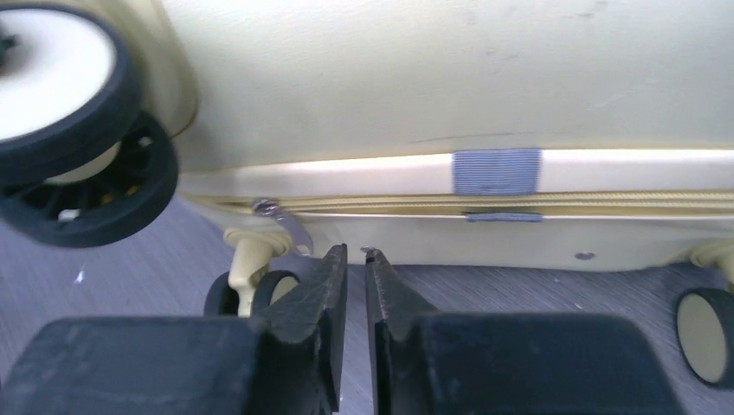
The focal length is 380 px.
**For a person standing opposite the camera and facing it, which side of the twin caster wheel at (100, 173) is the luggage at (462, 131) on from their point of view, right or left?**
left

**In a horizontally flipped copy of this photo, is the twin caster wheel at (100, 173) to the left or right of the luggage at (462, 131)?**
right

